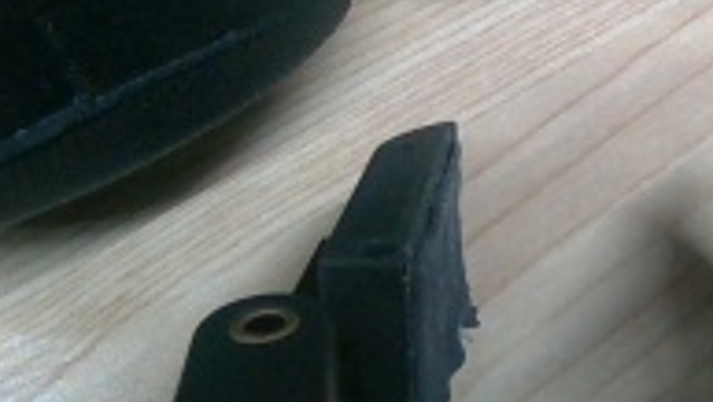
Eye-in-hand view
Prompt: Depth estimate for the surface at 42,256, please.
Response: The camera sees the surface at 42,256 at a depth of 12 centimeters.

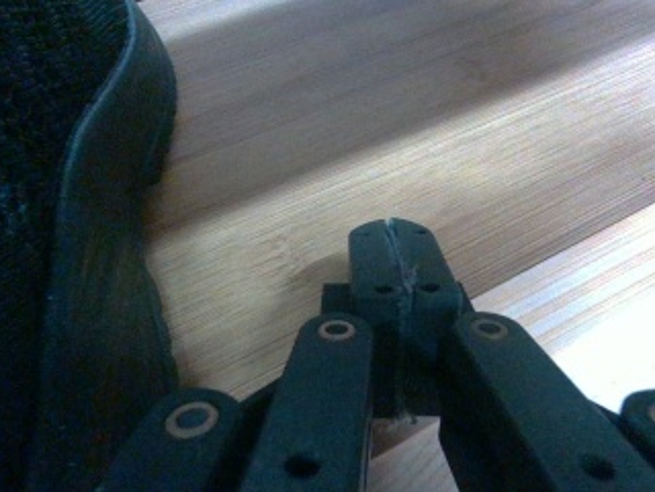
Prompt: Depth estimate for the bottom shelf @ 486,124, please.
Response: The camera sees the bottom shelf @ 486,124 at a depth of 14 centimeters.

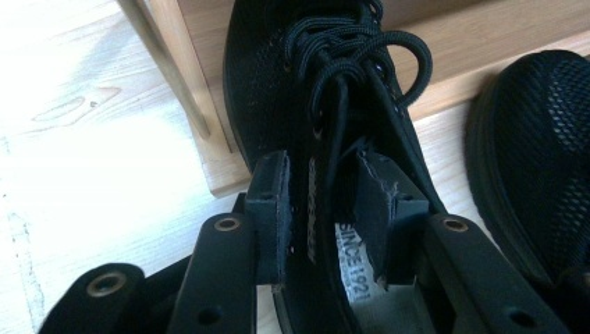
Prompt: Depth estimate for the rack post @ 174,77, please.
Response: The camera sees the rack post @ 174,77 at a depth of 13 centimeters.

